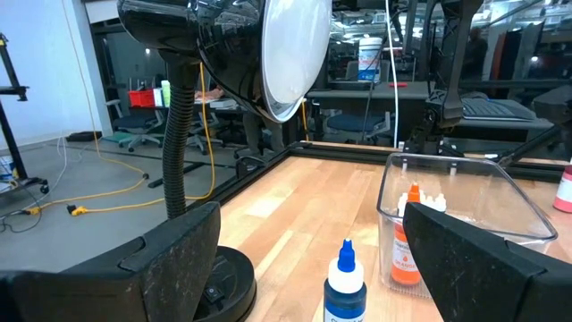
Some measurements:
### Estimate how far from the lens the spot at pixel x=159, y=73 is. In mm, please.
3209 mm

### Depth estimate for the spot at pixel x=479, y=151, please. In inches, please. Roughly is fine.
32 in

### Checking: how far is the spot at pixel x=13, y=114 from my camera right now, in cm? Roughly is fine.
284 cm

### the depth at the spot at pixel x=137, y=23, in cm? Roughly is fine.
22 cm

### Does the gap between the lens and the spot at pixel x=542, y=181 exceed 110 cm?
No

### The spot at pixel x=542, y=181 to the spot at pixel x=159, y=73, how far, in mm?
3431 mm

